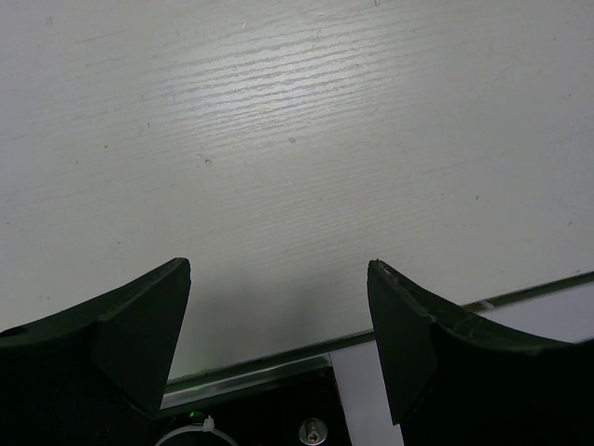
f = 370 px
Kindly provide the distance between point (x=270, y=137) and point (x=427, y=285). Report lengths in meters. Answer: 0.140
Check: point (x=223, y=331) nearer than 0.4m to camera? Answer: yes
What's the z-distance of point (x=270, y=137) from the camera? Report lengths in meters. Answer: 0.225
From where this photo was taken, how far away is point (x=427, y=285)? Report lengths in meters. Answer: 0.240
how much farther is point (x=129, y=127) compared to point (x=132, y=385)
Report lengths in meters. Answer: 0.124
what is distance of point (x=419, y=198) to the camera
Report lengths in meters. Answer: 0.233
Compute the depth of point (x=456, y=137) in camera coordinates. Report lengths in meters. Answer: 0.229
